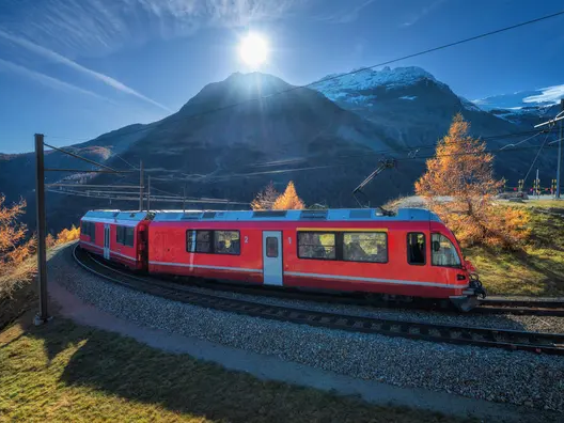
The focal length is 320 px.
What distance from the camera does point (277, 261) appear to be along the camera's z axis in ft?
43.7

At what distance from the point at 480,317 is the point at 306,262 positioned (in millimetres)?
6303

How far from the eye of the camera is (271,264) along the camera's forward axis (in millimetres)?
13453

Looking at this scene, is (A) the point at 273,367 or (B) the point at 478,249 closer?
(A) the point at 273,367

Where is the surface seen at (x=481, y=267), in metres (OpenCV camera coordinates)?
(11.53, 3.26, 18.13)

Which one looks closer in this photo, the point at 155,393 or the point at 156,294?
the point at 155,393

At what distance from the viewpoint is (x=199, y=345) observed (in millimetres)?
9628

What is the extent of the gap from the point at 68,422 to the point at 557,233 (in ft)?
93.9

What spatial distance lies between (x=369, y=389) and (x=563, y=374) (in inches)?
160

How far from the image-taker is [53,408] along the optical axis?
7.34 meters

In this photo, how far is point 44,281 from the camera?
1260cm

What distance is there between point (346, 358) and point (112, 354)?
6868 mm

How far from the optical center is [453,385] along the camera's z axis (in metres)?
6.92

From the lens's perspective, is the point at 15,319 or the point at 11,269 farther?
the point at 11,269

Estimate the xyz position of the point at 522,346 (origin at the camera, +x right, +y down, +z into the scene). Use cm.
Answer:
(622, 349, 806)

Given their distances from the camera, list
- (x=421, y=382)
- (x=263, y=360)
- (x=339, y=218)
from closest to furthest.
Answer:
(x=421, y=382) < (x=263, y=360) < (x=339, y=218)

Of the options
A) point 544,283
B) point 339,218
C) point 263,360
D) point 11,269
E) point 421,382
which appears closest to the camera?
point 421,382

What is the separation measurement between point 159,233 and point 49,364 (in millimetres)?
8170

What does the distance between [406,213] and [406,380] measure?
5903 millimetres

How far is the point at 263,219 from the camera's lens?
45.4 ft

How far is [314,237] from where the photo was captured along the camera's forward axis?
1266 cm

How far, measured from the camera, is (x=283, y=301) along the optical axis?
12.9m

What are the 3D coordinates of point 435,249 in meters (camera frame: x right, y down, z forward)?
(5.23, 1.30, 10.71)
